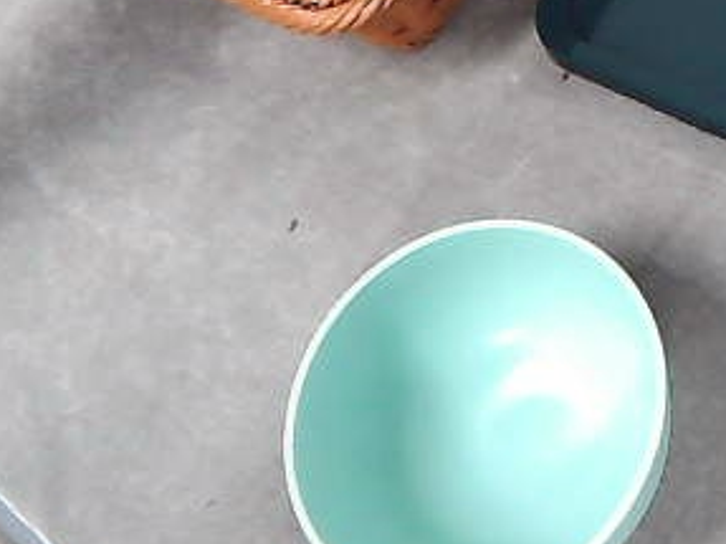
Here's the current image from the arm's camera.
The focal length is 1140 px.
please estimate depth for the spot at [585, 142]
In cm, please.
About 41.4 cm
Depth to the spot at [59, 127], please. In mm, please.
About 557 mm
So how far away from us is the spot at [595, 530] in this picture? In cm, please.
About 33.9 cm
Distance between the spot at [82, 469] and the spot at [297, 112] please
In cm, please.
About 16.7 cm
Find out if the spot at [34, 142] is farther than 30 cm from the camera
Yes
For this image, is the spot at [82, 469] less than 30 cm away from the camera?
No
